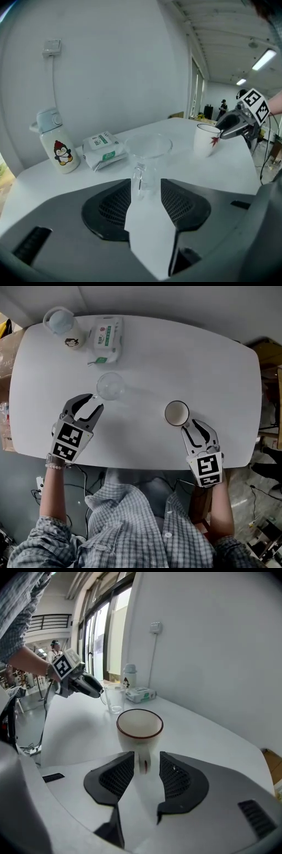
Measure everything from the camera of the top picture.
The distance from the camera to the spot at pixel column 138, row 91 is 58 centimeters.
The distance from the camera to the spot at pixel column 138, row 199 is 15 centimeters.
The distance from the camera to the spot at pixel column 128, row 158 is 26 centimeters.
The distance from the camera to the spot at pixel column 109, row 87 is 43 centimeters.
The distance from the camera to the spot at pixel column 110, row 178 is 19 centimeters.
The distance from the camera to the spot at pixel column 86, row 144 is 24 centimeters.
